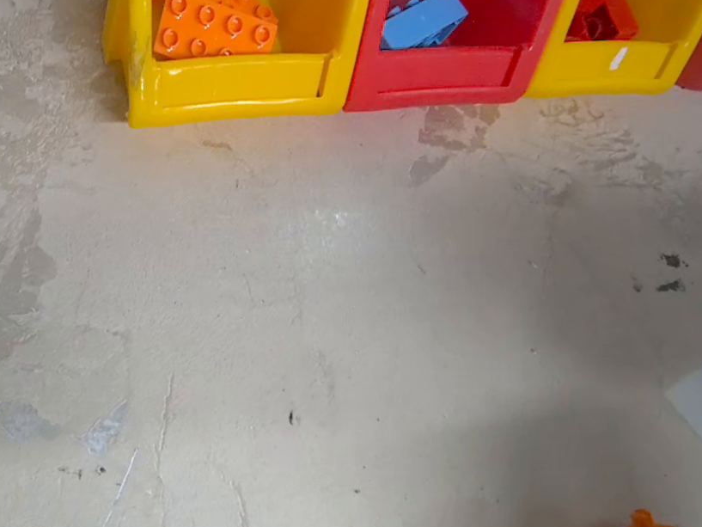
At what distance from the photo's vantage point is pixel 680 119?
1.735ft

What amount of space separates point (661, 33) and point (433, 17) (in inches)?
6.39

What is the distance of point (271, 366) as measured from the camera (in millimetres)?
302

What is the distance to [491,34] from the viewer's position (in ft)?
1.341

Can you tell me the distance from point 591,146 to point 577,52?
0.246ft

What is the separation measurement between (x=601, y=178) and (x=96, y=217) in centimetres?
34.0

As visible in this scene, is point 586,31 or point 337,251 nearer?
point 337,251

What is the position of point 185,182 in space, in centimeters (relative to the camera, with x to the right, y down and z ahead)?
(-8.9, -4.2, 31.1)

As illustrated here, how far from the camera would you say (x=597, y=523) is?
37.4cm

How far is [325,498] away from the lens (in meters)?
0.294

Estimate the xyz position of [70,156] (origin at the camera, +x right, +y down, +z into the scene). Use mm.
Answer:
(-144, -55, 281)

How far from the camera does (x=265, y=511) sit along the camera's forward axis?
276 mm

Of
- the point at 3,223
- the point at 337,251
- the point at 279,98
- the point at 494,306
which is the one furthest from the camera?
the point at 494,306

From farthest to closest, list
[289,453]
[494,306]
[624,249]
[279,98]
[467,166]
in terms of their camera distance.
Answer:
[624,249]
[467,166]
[494,306]
[279,98]
[289,453]

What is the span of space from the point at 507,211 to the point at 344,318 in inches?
5.47

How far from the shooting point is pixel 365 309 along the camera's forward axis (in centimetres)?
34.2

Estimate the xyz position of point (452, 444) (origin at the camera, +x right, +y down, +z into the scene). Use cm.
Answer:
(5.1, 9.3, 34.2)

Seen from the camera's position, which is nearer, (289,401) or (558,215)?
(289,401)

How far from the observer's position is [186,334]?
0.283 m

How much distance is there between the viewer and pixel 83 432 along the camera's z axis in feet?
0.791

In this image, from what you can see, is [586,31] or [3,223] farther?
[586,31]

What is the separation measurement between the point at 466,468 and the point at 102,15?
1.016ft

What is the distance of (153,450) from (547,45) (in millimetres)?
307
